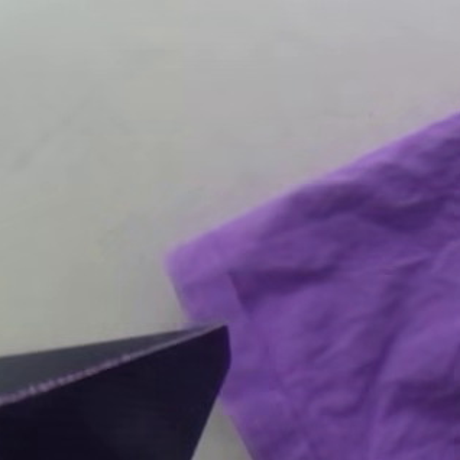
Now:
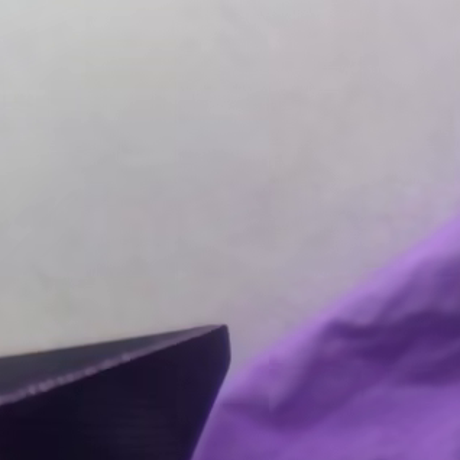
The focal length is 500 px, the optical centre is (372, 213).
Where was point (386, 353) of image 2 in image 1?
out of view
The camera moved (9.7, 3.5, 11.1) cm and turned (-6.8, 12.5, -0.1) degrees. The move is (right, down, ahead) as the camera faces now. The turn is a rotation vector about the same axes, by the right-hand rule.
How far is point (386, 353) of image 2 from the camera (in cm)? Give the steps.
Same point in image 1: out of view, so can't triangulate
Depth by eye ≈ 12.9 cm
